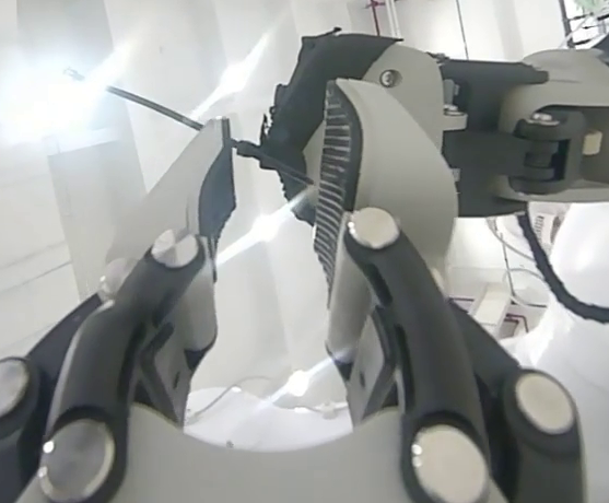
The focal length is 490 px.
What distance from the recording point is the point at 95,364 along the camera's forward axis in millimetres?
73

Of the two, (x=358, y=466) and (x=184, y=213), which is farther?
(x=184, y=213)

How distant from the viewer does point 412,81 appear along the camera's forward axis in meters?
0.148

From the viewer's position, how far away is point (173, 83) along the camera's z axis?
5218 mm

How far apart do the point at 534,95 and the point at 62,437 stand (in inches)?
6.07

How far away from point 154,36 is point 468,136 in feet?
18.412

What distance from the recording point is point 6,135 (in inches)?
168.91

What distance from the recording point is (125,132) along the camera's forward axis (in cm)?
484.8

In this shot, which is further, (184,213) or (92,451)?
(184,213)

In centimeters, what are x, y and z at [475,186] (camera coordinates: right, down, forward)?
(5.7, -2.4, 16.8)

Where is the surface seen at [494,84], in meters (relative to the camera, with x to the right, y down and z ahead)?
(0.062, -0.055, 0.155)

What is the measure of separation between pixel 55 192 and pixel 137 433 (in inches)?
208.25

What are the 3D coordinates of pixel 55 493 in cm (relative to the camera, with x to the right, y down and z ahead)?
(-2.9, 2.6, 6.3)

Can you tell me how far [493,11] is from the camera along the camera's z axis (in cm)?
626.6

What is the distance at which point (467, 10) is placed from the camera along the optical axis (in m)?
6.477

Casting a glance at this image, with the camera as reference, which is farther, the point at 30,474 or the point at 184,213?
the point at 184,213

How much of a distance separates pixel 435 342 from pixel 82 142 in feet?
17.244

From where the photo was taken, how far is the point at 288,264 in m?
5.889

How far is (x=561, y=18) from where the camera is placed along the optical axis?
5754 mm

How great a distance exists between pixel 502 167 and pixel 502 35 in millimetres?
7354

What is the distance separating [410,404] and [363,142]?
5.0 cm
